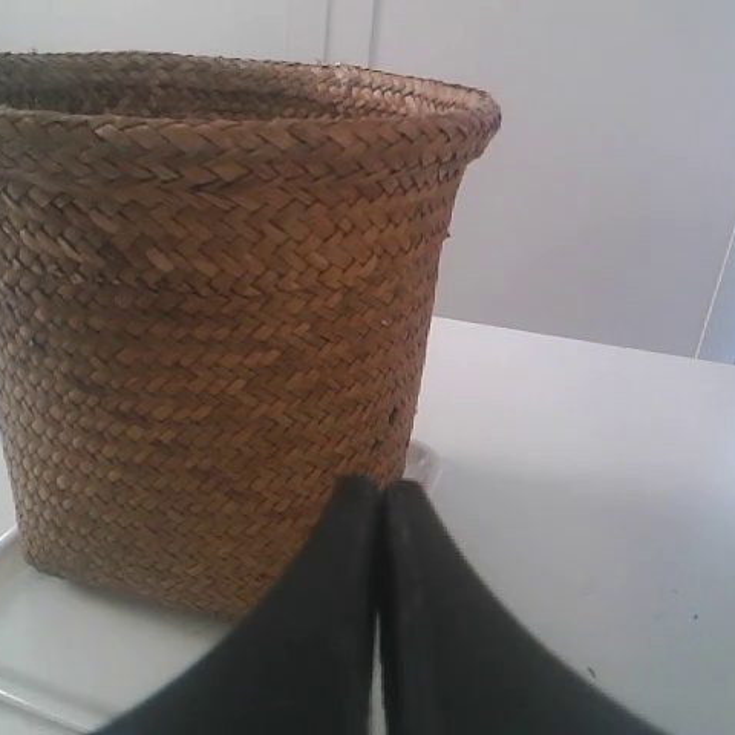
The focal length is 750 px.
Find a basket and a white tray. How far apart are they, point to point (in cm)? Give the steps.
Basket: pixel (195, 241), depth ≈ 26.2 cm
White tray: pixel (49, 646), depth ≈ 34.2 cm
Offset across the image ≈ 19.2 cm
Depth offset = 34.2 − 26.2 = 8.0 cm
Straight-line distance = √(offset across the image² + depth offset²) = √(19.2² + 8.0²) = 20.8 cm
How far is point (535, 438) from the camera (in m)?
0.543
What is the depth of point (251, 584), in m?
0.348
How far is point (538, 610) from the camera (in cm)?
38.6
